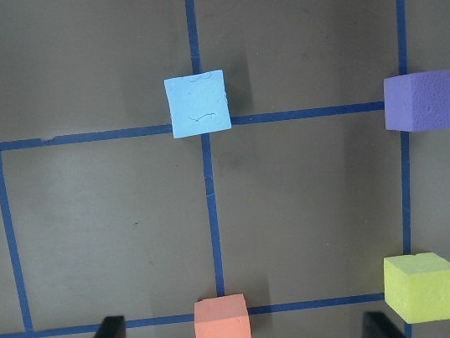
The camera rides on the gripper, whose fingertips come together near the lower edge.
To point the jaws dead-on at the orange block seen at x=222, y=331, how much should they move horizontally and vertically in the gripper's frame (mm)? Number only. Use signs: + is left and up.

(2, -138)

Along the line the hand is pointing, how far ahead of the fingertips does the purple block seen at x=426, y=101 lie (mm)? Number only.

249

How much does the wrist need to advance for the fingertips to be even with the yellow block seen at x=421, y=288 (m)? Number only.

0.264

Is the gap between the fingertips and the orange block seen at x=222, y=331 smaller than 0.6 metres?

yes

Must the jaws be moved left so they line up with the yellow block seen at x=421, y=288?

no

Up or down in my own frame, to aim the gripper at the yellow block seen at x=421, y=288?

down

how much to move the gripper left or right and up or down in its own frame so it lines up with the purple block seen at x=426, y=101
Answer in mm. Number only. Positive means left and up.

(-204, 112)

